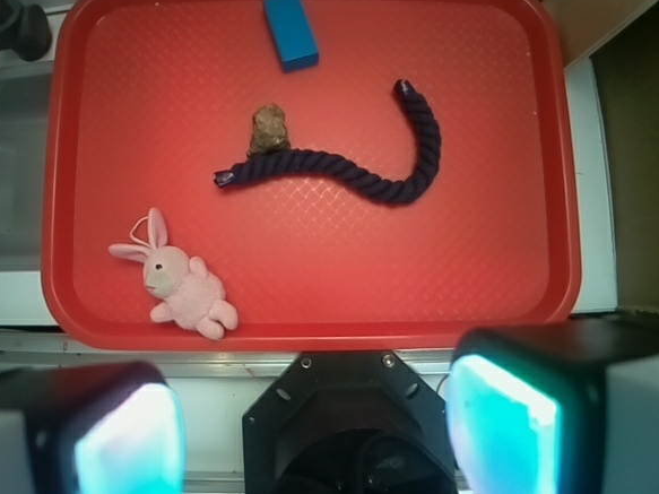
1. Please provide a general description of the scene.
A red tray with a raised rim holds a few separate items: a blue block, a dark length of rope, a brown rock-like lump and a pink plush rabbit. The black parts of a gripper, with two brightly glowing cyan areas, are visible along the bottom of the view.
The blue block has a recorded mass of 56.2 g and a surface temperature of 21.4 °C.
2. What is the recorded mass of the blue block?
The recorded mass of the blue block is 56.2 g.
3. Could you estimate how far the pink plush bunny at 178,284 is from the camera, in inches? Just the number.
10.0
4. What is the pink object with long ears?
A plush rabbit toy.
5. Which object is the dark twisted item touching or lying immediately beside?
The small brown, rock-like lump.
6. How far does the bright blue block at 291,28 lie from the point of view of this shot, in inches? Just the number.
11.2
